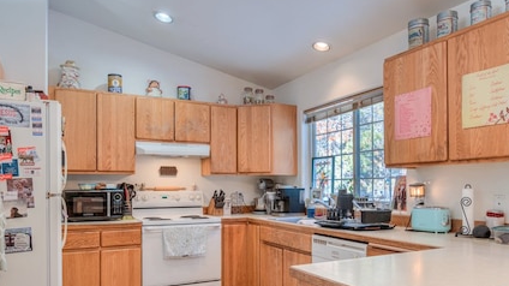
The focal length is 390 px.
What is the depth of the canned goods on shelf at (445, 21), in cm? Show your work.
Edge pixels: (446, 10), (445, 35)
Actual span: about 16.2 cm
Span in the image = sqrt((446 - 445)^2 + (35 - 10)^2) = 25 px
Depth = focal length * actual span / span in the image = 390 * 16.2 / 25 = 252.7 cm
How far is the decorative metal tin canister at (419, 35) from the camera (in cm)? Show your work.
Edge pixels: (418, 18), (418, 45)
Actual span: about 18.7 cm
Span in the image = 45 - 18 = 27 px
Depth = focal length * actual span / span in the image = 390 * 18.7 / 27 = 270.1 cm
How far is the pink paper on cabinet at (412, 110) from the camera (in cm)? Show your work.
Edge pixels: (413, 90), (412, 138)
Actual span: about 31.6 cm
Span in the image = sqrt((413 - 412)^2 + (138 - 90)^2) = 48 px
Depth = focal length * actual span / span in the image = 390 * 31.6 / 48 = 256.8 cm
